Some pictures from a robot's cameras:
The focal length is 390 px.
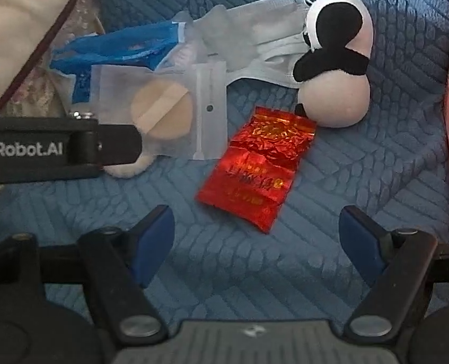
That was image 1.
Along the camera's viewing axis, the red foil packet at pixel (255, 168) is 29 centimetres out.
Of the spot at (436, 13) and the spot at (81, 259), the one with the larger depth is the spot at (436, 13).
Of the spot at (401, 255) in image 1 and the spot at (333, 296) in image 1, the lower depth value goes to the spot at (401, 255) in image 1.
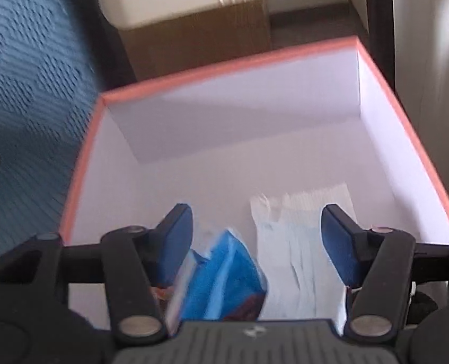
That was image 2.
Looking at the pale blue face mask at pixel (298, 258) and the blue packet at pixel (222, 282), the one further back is the pale blue face mask.
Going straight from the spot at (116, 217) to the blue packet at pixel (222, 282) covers 18 centimetres.
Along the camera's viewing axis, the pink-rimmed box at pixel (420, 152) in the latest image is 29 centimetres out.
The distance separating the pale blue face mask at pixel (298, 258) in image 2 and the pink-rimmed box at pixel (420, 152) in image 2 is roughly 14 centimetres.
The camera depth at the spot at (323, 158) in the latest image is 46 centimetres.
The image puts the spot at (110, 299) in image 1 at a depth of 7 centimetres.
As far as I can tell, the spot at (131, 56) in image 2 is 48 centimetres from the camera.
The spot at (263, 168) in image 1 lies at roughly 29 centimetres from the camera.
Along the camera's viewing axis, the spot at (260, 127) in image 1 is 31 centimetres out.
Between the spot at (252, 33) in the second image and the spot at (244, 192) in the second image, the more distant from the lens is the spot at (252, 33) in the second image.
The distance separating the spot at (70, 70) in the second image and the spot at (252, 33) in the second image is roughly 58 centimetres.
